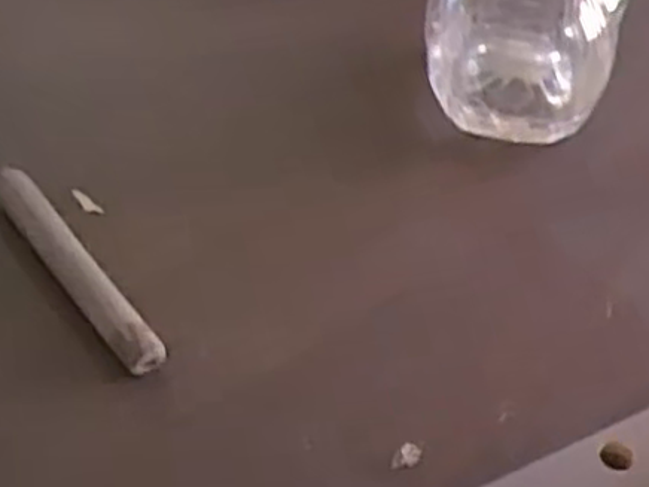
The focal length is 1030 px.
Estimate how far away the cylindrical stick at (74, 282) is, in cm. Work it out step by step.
Edge pixels: (0, 174), (155, 370)
Physical size: about 8.3 cm
Size in pixels = sqrt((155 - 0)^2 + (370 - 174)^2) = 250 px
Depth = focal length * physical size / size in pixels = 1030 * 8.3 / 250 = 34.2 cm
